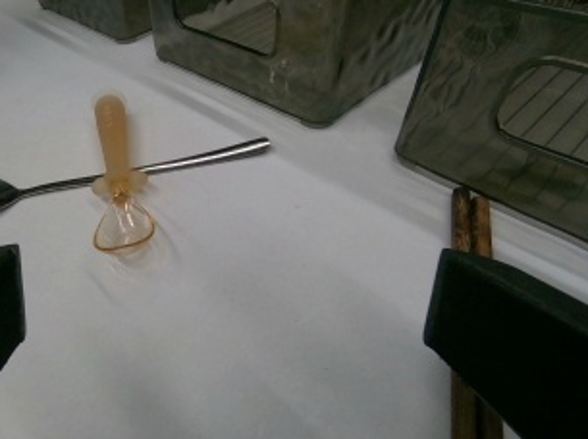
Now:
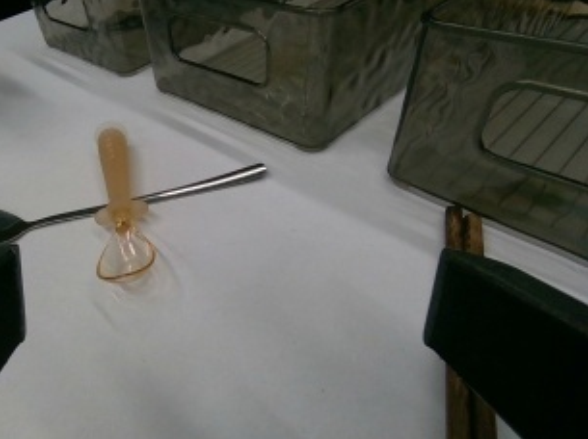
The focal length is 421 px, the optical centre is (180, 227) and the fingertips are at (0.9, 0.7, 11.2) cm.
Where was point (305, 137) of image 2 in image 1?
[310, 113]
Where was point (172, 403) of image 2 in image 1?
[171, 378]
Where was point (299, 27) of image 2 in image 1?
out of view
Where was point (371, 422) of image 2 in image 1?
[373, 402]
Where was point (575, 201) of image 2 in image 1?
[585, 185]
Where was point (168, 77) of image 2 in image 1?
[169, 46]
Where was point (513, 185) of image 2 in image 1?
[523, 167]
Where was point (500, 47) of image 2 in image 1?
[526, 19]
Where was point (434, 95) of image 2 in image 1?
[448, 71]
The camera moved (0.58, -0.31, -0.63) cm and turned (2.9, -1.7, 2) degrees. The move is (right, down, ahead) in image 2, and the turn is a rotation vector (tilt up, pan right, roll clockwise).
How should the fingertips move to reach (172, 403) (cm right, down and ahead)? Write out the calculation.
In image 1: (171, 378)
Lens distortion: small
Without the rotation = (171, 378) rotated by (-2.9, 1.7, -2) degrees = (189, 403)
Parallax in x = 189 - 172 = 17 px
Pixels from centre = 189 - 180 = 9 px
Depth = (focal length · move right - pixels from centre · move ahead) / parallax = (421 · 0.58 - 9 · (-0.63)) / 17 = (244.18 - (-5.67)) / 17 = 249.85 / 17 = 14.7 cm
Right of the camera = (x - centre x) · depth / focal length = (172 - 180) · 14.7 / 421 = -0.3 cm
Down from the camera = (y - centre y) · depth / focal length = (403 - 227) · 14.7 / 421 = 6.1 cm
Offset = (right, down, depth) - fingertips = (-0.3, 6.1, 14.7) - (0.9, 0.7, 11.2) = (-1.2, 5.4, 3.5) cm
Is that point where the fingertips would close? no
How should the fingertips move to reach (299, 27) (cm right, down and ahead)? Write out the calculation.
In image 1: out of view, so can't triangulate
Estimated depth ≈ 19.8 cm
Right of the camera = (x - centre x) · depth / focal length = (299 - 180) · 19.8 / 421 = 5.6 cm
Down from the camera = (y - centre y) · depth / focal length = (27 - 227) · 19.8 / 421 = -9.4 cm
Offset = (right, down, depth) - fingertips = (5.6, -9.4, 19.8) - (0.9, 0.7, 11.2) = (4.7, -10.1, 8.6) cm
Is that point where the fingertips would close? no
